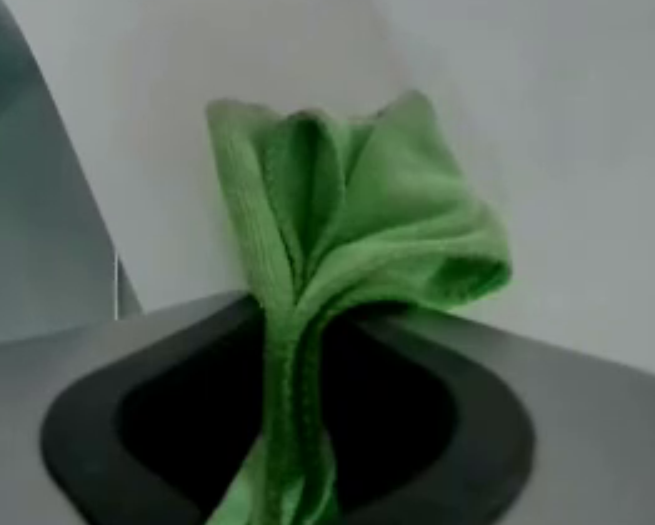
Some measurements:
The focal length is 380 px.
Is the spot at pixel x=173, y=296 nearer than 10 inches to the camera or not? yes
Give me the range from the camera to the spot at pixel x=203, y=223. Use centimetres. 14.1 centimetres
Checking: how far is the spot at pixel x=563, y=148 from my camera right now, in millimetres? 139 millimetres
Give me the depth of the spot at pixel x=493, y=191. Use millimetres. 138 millimetres
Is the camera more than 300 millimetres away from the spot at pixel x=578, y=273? no
